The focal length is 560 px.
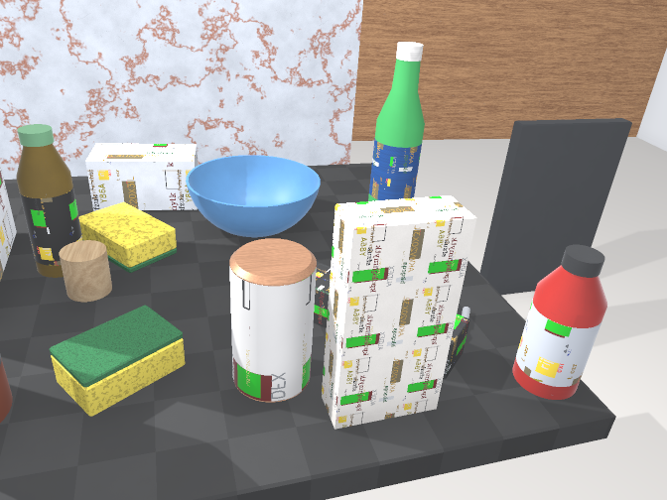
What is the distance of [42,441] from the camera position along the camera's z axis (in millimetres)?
415

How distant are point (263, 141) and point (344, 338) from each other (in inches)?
28.57

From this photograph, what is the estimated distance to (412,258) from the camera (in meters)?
0.381

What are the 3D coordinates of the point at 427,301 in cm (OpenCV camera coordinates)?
(6.7, 3.7, 40.4)

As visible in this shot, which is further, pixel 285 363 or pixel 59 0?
pixel 59 0

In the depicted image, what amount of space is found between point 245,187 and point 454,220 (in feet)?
1.487

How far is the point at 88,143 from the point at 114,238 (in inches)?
17.18

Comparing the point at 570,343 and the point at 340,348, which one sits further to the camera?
the point at 570,343

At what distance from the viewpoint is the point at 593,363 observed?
1.730 m

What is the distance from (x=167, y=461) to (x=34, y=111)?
739mm

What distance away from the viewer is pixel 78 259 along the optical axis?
54.7cm

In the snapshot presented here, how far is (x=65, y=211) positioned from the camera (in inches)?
22.60

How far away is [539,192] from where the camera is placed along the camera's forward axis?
1843mm

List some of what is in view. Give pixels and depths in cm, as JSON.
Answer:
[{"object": "bottle", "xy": [399, 131], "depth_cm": 67.9}, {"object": "box", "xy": [392, 305], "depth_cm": 39.6}, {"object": "can", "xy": [272, 317], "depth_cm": 41.6}]

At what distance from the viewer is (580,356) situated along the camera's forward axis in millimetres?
465

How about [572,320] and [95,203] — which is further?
[95,203]

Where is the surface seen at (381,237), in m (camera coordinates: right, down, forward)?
(0.031, -0.008, 0.364)

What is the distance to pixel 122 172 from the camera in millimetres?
718
